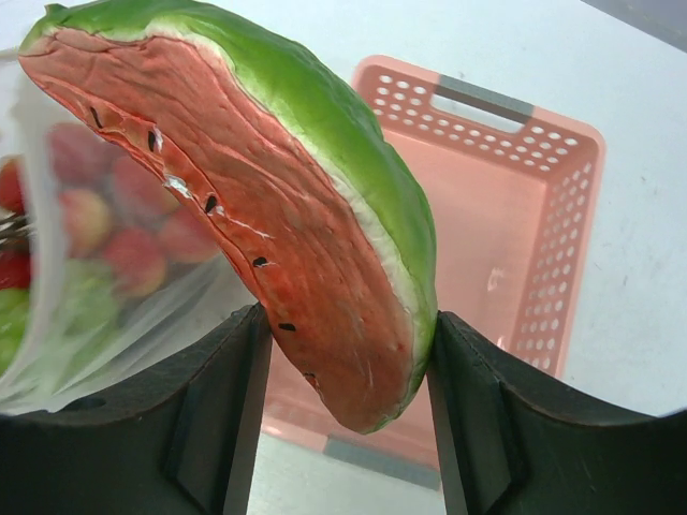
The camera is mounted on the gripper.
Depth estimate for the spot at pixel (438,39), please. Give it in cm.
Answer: 47 cm.
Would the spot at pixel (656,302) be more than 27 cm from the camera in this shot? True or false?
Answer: True.
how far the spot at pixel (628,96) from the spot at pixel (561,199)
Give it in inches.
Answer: 7 in.
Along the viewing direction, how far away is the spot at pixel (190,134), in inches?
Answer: 4 in.
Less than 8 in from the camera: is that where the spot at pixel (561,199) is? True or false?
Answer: False.
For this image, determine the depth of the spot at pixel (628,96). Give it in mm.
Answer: 474 mm.
